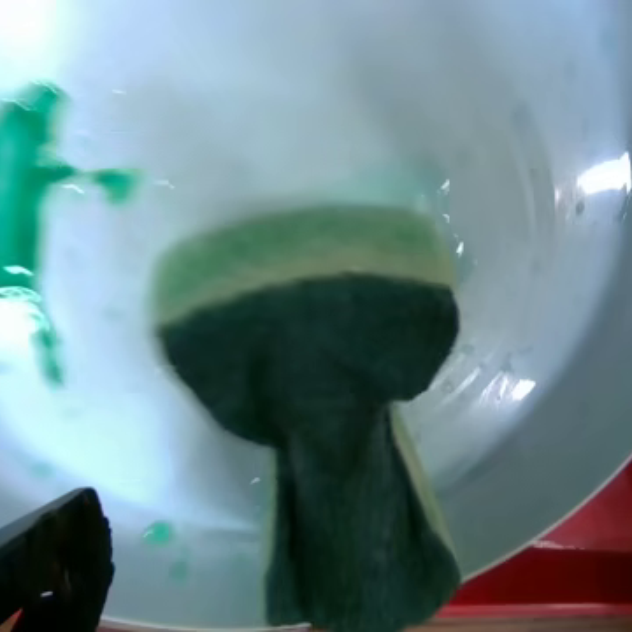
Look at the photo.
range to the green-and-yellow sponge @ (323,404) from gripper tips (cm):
2.3
